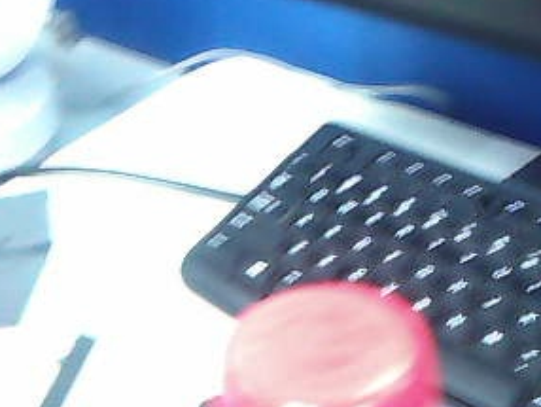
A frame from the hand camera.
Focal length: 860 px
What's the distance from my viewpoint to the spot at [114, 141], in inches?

The depth of the spot at [114, 141] is 23.5 in.

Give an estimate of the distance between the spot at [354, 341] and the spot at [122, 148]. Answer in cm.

Measured in 3D, the distance from the spot at [354, 341] to the spot at [122, 148] is 47.5 cm.

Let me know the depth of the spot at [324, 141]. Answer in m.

The distance from the camera to the spot at [324, 141] is 0.524 m.

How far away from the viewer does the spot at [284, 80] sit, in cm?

Relative to the camera, the spot at [284, 80] sits at a depth of 65.7 cm.

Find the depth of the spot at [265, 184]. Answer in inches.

Relative to the camera, the spot at [265, 184] sits at a depth of 19.8 in.

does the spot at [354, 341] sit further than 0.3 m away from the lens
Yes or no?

No.

